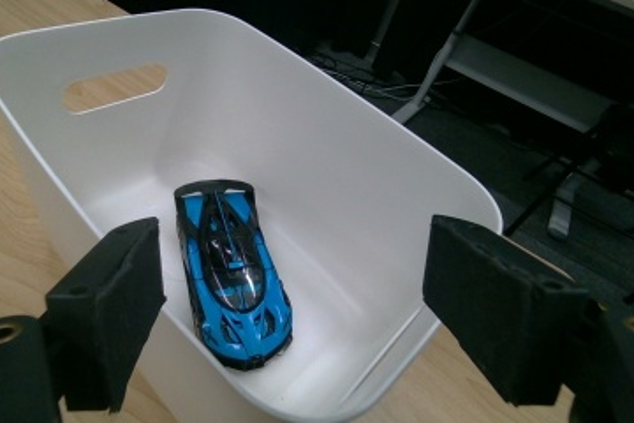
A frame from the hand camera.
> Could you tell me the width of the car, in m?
0.064 metres.
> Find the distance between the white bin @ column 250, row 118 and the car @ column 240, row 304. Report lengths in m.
0.159 metres.
